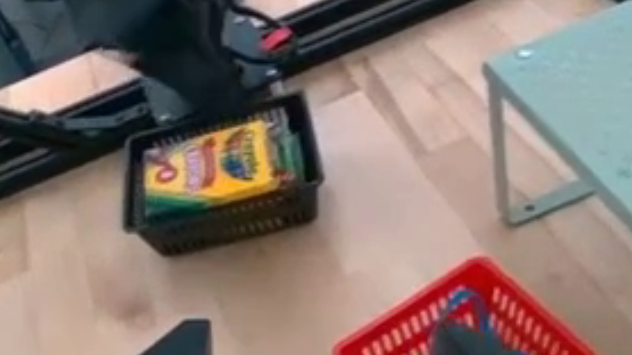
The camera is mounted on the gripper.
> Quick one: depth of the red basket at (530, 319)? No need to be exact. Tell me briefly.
43 cm.
